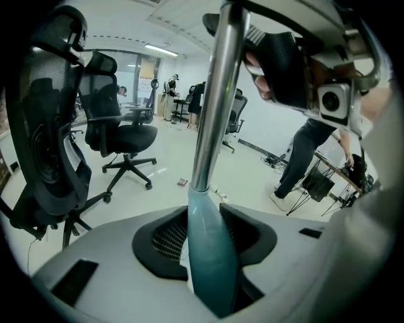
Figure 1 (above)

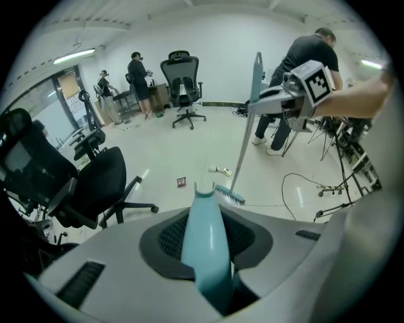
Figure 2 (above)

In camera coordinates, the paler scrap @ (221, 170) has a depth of 0.99 metres.
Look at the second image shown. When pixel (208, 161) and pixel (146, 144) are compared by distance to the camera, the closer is pixel (208, 161).
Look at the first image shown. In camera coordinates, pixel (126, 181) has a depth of 0.82 metres.
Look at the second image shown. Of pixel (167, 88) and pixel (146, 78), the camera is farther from pixel (146, 78).
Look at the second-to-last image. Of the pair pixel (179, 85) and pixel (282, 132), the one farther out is pixel (179, 85).
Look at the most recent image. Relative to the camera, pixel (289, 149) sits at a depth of 1.16 metres.
